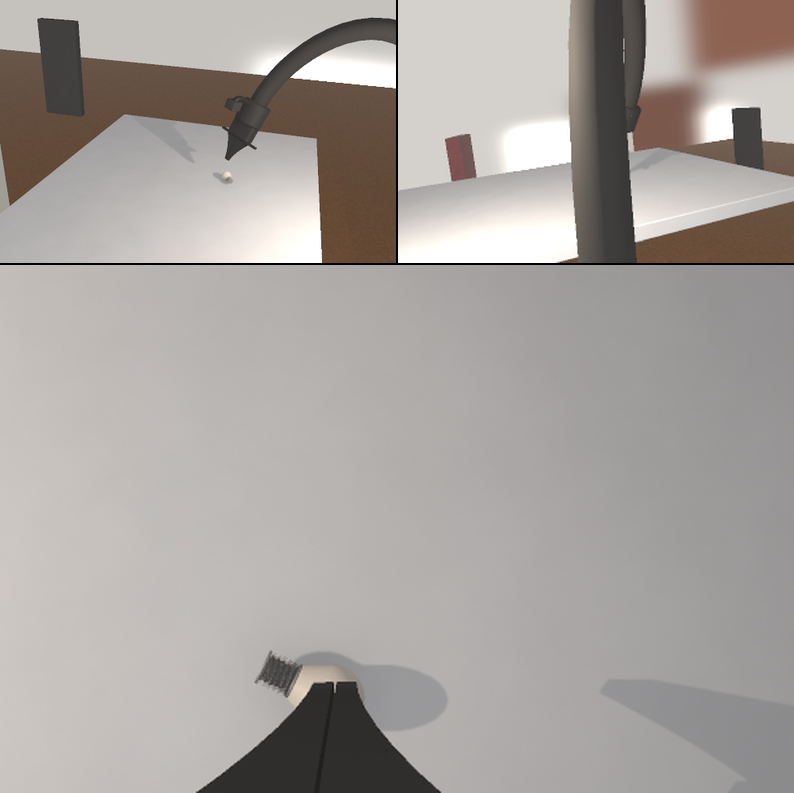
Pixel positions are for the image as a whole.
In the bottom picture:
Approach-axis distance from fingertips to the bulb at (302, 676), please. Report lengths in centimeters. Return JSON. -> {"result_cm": 3.9}
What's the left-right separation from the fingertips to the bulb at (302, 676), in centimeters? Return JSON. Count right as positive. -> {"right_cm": -1.5}
